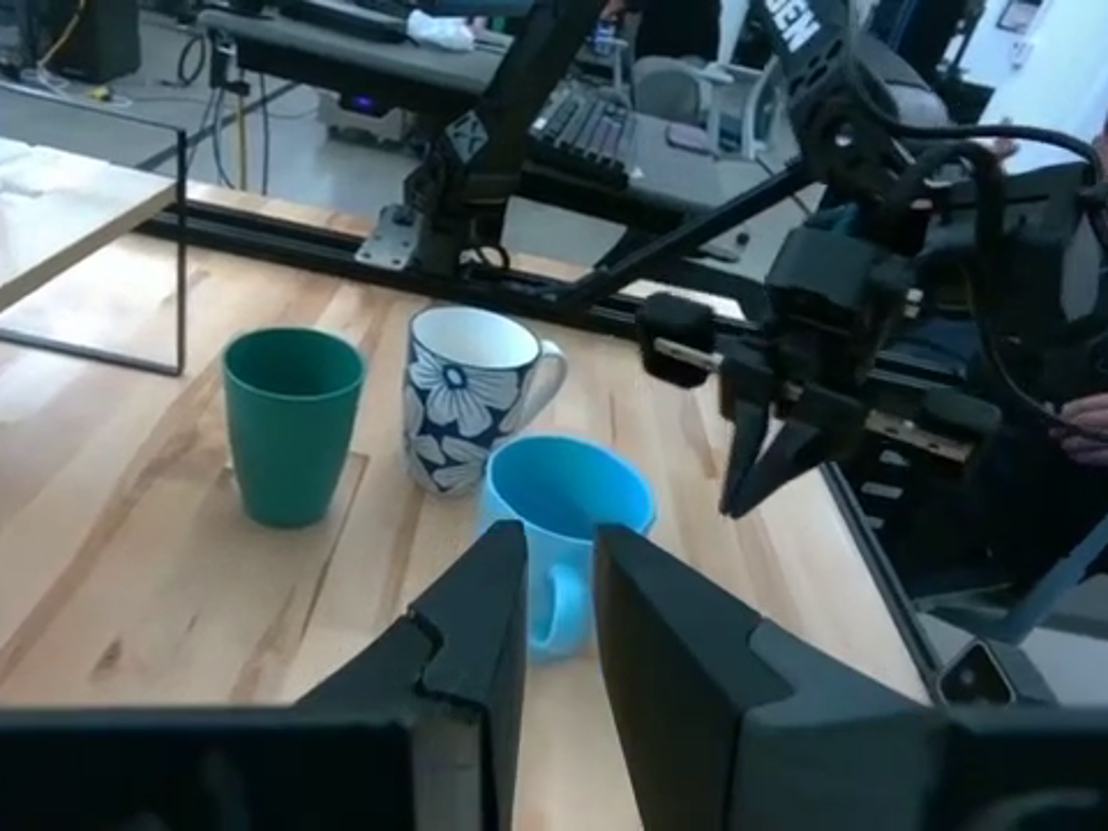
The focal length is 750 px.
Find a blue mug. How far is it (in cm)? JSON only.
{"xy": [483, 372], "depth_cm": 44.7}
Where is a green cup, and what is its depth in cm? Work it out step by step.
Location: (294, 368)
Edge pixels: (294, 328), (294, 527)
Size in the image = 527 − 328 = 199 px
Physical size ≈ 11.9 cm
Distance = focal length × physical size / size in the image = 750 × 11.9 / 199 = 44.8 cm
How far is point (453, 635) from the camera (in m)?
0.070
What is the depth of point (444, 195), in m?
0.700
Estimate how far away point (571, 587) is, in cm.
35.6
